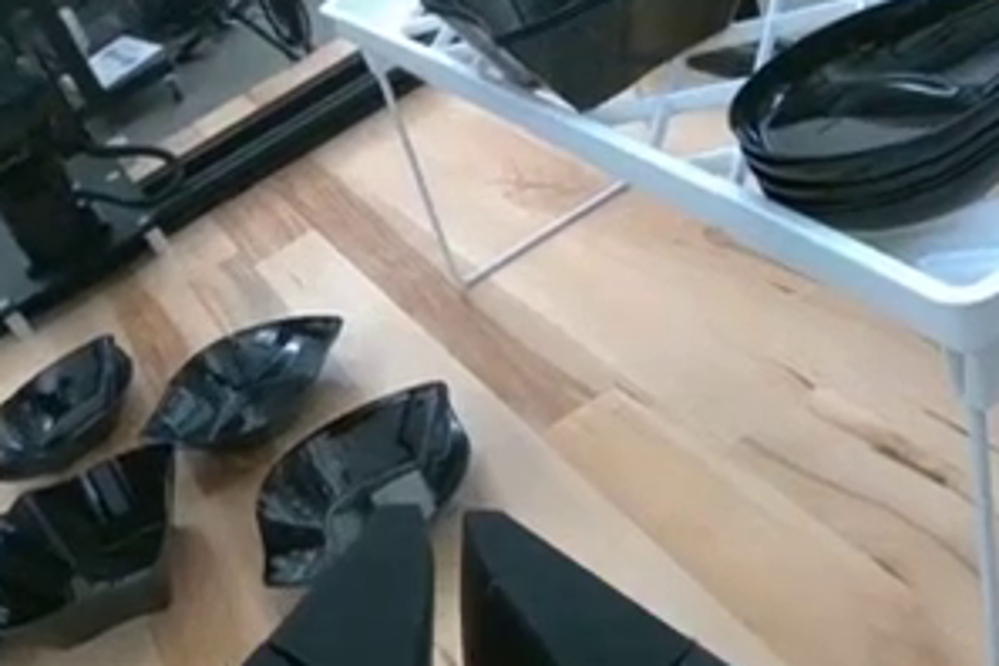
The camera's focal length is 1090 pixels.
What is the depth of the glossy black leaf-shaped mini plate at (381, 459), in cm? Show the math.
True span ≈ 9.0 cm
Opposite edges: (260, 534), (461, 425)
Apparent span = √((461 - 260)² + (534 - 425)²) = 229 px
Depth = focal length · true span / apparent span = 1090 · 9.0 / 229 = 42.8 cm
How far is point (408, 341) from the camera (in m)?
0.520
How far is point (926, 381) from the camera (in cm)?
36.9
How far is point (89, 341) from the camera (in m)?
0.612
